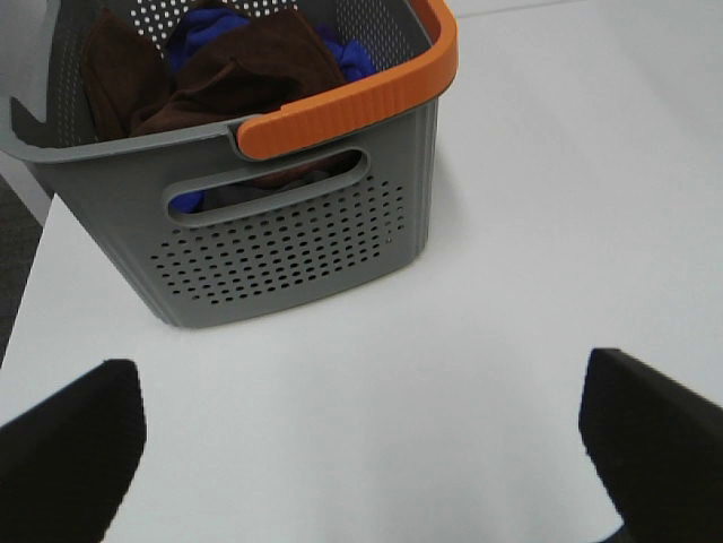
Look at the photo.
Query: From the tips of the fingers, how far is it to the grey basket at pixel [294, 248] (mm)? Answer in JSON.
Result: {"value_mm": 259}
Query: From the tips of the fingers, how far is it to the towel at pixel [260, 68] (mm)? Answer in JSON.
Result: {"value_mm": 398}
